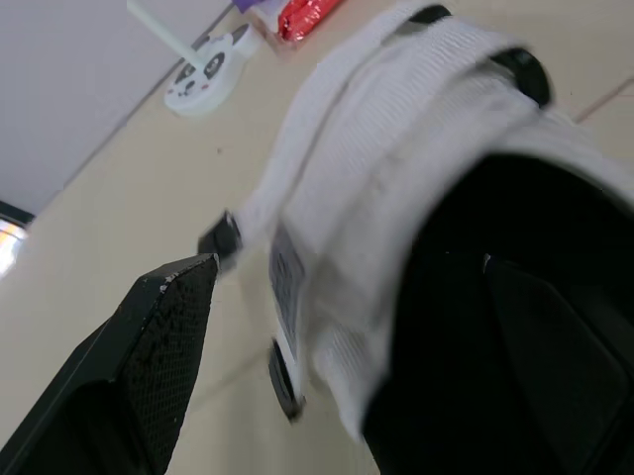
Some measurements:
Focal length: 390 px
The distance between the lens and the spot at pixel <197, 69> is fourteen inches.
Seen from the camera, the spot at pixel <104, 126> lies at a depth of twenty-three inches.
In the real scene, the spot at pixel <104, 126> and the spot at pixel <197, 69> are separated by twelve inches, point to point.
